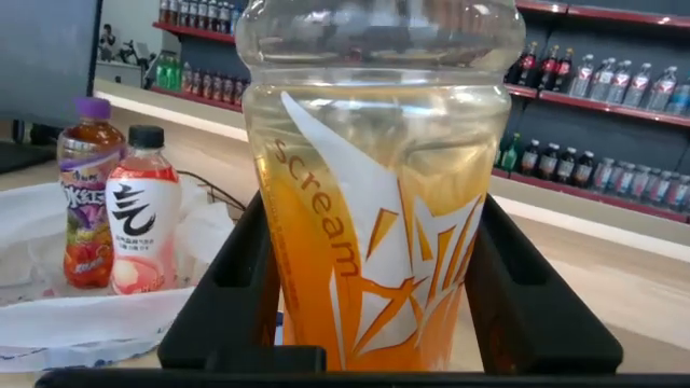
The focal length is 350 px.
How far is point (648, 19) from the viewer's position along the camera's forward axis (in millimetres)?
1489

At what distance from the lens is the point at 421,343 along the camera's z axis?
0.093 meters

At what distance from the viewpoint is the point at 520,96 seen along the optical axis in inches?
72.69

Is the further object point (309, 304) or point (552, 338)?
point (309, 304)

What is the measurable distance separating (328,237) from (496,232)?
0.049m

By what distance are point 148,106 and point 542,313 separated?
725 millimetres

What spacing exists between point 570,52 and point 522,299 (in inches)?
85.44

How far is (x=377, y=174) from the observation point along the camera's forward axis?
2.88 inches

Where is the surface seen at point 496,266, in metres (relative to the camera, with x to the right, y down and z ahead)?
(0.037, 0.018, 0.083)

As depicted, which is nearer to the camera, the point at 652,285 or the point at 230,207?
the point at 652,285

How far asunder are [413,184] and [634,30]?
2160 mm

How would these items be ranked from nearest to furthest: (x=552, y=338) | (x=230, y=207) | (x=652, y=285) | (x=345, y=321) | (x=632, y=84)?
(x=552, y=338)
(x=345, y=321)
(x=652, y=285)
(x=230, y=207)
(x=632, y=84)

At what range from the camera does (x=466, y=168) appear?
0.257 ft

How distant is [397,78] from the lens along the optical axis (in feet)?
0.232

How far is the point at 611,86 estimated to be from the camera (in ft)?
5.285

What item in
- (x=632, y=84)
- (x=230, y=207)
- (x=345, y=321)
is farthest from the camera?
(x=632, y=84)

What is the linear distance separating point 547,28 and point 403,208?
215.9cm

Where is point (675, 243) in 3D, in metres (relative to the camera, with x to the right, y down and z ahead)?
(0.402, 0.061, 0.422)

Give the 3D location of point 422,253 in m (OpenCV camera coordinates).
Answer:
(0.018, 0.014, 0.081)

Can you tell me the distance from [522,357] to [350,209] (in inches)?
1.74

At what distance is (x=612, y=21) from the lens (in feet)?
5.126

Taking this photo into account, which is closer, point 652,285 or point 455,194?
point 455,194

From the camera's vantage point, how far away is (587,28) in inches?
67.00
